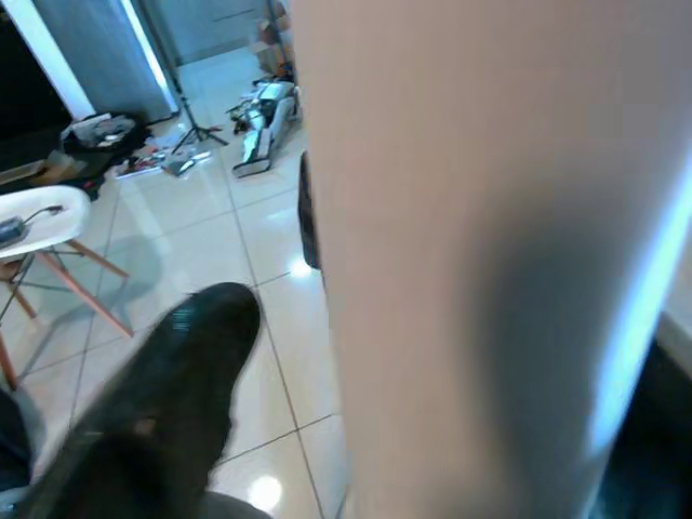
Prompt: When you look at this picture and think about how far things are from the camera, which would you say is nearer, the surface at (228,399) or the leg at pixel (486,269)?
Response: the leg at pixel (486,269)

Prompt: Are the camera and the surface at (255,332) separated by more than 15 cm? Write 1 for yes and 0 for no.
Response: 0

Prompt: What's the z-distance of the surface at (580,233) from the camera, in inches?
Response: 1.4 in

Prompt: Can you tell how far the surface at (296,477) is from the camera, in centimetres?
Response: 86.1 cm

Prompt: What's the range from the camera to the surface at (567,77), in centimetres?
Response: 3.2 cm

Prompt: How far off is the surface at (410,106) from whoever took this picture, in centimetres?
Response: 3.5 cm

